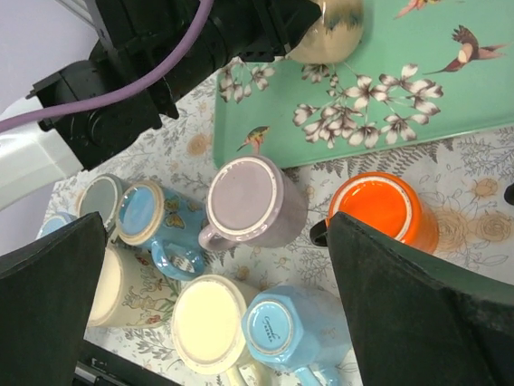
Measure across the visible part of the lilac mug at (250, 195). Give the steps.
Real span ≈ 10.3 cm
Opposite edges: (248, 155), (254, 246)
Span in pixels = √((254 - 248)² + (246 - 155)²) = 91 px
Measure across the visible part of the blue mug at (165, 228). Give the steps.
Real span ≈ 8.8 cm
Opposite edges: (152, 258), (180, 194)
Span in pixels = √((180 - 152)² + (258 - 194)²) = 70 px
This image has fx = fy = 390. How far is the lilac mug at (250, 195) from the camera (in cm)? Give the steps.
Distance from the camera = focal length × real span / span in pixels = 390 × 10.3 / 91 = 44.1 cm
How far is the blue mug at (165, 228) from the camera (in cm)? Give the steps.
Distance from the camera = focal length × real span / span in pixels = 390 × 8.8 / 70 = 49.0 cm
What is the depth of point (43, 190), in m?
0.88
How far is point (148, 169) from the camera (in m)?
0.68
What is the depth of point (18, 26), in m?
0.83
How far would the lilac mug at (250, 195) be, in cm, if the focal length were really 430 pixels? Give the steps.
Distance from the camera = focal length × real span / span in pixels = 430 × 10.3 / 91 = 48.7 cm
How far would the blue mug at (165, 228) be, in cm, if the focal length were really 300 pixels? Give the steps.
Distance from the camera = focal length × real span / span in pixels = 300 × 8.8 / 70 = 37.7 cm
